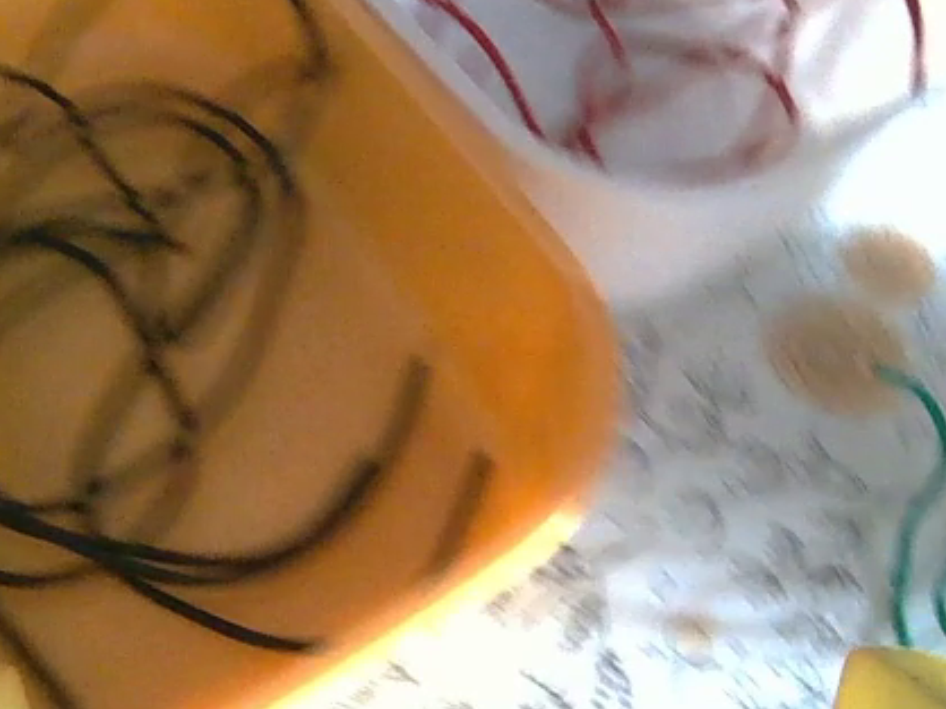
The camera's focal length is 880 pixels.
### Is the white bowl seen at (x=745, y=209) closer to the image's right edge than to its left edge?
Yes.

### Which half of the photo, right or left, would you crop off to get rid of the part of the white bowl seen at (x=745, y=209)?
Right.

